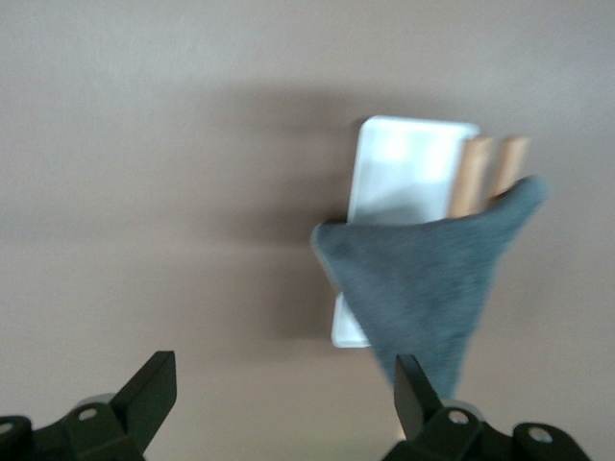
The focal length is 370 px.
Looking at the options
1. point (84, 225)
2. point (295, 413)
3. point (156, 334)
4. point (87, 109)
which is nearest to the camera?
point (87, 109)

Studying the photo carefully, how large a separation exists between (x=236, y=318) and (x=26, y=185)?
0.22 meters

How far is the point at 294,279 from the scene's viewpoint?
38.0 cm

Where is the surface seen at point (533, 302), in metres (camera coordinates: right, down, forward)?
(0.258, 0.078, 0.426)

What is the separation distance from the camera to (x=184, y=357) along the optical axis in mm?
398

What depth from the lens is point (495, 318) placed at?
429 mm

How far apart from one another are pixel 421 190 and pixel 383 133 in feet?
0.22

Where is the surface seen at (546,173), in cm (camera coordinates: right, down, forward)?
(23.6, -6.1, 37.0)

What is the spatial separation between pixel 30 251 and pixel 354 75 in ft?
1.08

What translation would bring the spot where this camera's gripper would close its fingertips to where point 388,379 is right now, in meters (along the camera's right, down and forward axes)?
(0.068, 0.046, 0.112)

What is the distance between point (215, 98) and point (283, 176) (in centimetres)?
8.7

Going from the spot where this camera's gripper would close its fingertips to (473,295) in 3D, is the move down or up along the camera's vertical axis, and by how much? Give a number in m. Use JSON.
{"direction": "up", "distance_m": 0.022}

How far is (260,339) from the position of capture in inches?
15.80

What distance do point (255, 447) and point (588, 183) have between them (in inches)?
18.92

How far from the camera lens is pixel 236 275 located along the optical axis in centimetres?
37.1

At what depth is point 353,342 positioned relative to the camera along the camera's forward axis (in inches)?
16.34

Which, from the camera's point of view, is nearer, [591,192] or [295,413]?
[591,192]

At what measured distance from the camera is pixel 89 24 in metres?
0.28

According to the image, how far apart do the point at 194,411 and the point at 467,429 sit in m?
0.40

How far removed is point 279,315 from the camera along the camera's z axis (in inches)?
15.49

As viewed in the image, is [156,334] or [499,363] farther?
[499,363]

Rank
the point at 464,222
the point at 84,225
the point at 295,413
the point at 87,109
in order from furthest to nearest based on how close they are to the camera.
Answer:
1. the point at 295,413
2. the point at 84,225
3. the point at 87,109
4. the point at 464,222

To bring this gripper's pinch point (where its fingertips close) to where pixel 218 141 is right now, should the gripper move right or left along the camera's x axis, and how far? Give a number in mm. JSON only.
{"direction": "left", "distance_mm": 69}

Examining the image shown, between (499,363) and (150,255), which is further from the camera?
(499,363)

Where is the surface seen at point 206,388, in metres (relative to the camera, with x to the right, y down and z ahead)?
(-0.117, 0.173, 0.416)

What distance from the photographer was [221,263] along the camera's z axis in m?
0.36

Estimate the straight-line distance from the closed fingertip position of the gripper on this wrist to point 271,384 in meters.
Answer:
0.28
